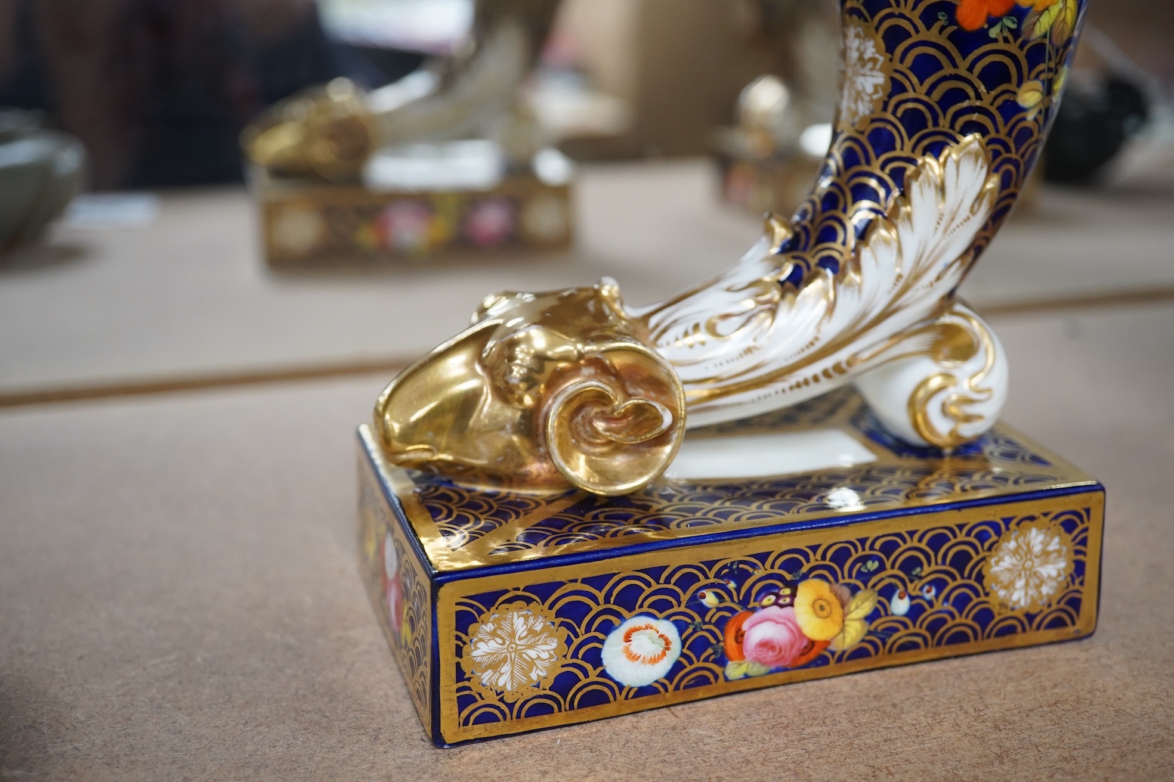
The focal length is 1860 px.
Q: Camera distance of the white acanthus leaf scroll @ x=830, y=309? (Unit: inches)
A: Around 12.9 in.
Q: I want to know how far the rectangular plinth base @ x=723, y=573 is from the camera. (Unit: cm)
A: Around 30.5 cm.
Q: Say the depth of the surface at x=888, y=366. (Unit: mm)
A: Around 335 mm.
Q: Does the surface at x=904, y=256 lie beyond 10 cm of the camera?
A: Yep.
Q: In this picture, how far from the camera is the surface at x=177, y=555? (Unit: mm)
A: Around 369 mm.
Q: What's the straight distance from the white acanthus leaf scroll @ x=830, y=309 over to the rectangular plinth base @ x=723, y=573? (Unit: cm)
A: Around 5.3 cm.
